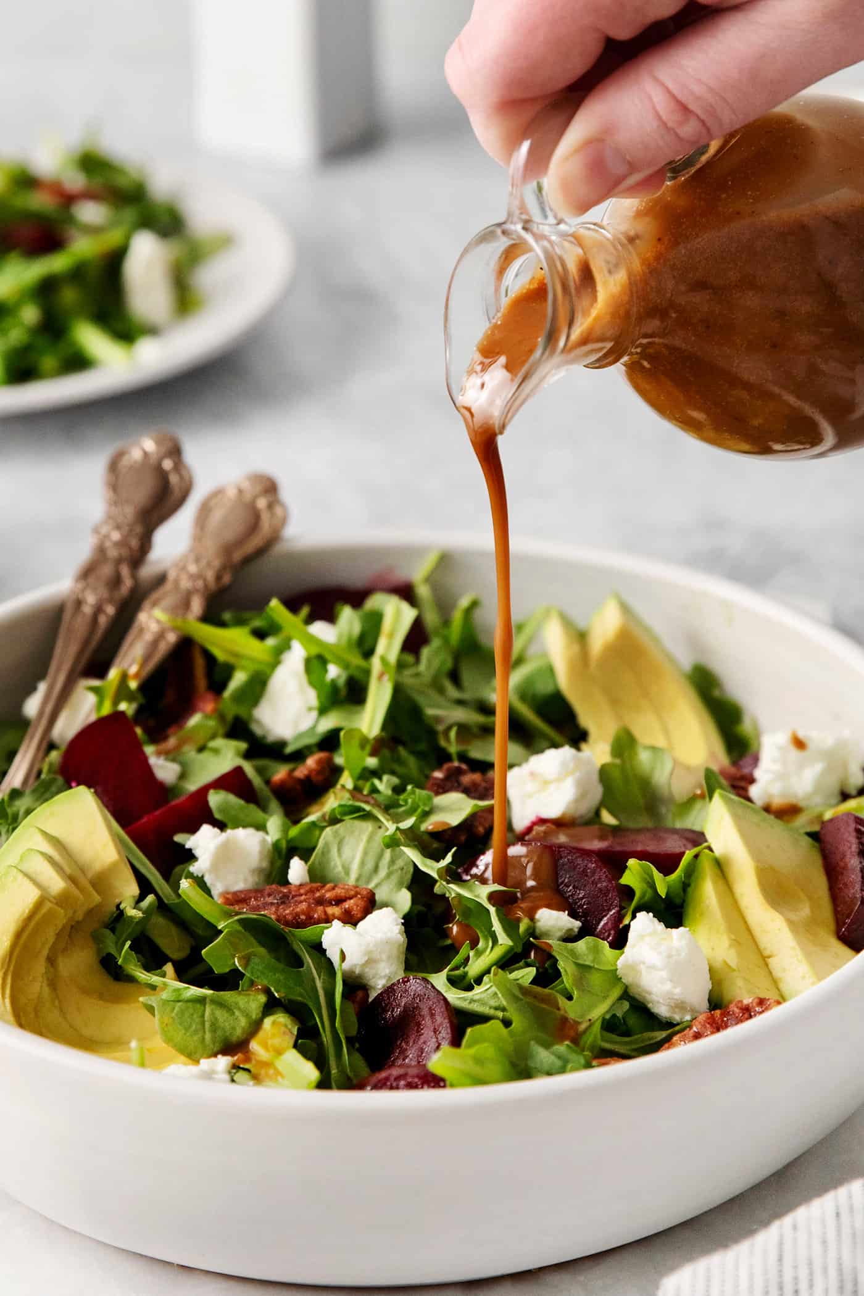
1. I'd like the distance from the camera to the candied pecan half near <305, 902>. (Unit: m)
0.548 meters.
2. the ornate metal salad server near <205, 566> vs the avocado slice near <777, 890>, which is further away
The ornate metal salad server.
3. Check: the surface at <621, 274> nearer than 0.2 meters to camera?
Nope.
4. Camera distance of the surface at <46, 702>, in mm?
637 millimeters.
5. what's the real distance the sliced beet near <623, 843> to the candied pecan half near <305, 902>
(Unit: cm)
8.0 centimeters.
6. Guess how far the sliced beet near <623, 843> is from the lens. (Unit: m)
0.560 meters.
